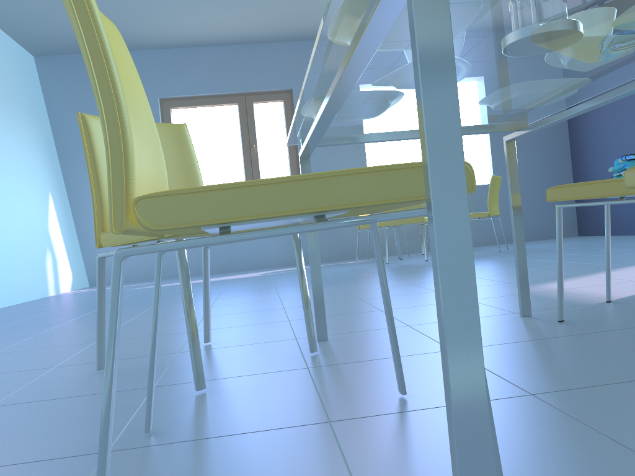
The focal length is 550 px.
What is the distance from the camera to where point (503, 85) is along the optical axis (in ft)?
3.71

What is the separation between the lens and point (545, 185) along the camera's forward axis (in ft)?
21.2

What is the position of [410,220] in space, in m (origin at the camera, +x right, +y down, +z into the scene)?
(0.81, -0.15, 4.80)

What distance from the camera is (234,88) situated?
6083 millimetres

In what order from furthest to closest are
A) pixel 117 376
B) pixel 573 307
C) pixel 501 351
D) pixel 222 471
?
1. pixel 573 307
2. pixel 117 376
3. pixel 501 351
4. pixel 222 471

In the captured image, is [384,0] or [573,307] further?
[573,307]

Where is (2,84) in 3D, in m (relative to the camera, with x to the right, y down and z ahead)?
(-2.77, -1.35, 4.84)

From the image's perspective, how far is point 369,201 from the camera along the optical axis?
62 centimetres

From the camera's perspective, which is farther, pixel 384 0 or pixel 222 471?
pixel 222 471

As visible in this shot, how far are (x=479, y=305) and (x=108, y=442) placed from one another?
1607mm

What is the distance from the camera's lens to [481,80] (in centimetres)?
108

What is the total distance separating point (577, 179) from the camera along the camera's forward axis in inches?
253

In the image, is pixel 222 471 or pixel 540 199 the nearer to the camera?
pixel 222 471

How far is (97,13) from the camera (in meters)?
0.60

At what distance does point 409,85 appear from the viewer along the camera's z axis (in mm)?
1061

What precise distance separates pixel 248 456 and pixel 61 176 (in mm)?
5755

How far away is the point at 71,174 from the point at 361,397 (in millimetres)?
5661

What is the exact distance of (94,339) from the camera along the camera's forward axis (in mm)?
2072

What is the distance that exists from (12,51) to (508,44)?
18.6ft

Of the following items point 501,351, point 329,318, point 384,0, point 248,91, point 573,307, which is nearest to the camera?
point 384,0

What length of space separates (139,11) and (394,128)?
4.34 meters

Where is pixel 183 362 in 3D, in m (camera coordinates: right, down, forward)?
(-0.36, 0.34, 1.49)

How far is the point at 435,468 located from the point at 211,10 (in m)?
5.18
